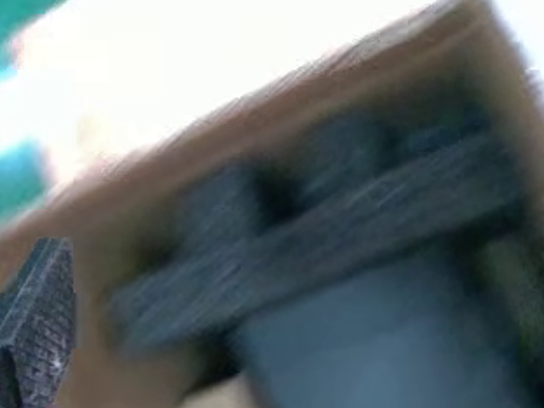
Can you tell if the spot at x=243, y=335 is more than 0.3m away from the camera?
yes
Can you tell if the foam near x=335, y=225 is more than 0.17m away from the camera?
yes
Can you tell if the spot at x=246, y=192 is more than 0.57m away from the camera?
no
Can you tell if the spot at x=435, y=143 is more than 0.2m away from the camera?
yes
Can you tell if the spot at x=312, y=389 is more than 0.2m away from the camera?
yes
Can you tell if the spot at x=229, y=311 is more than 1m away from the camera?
no
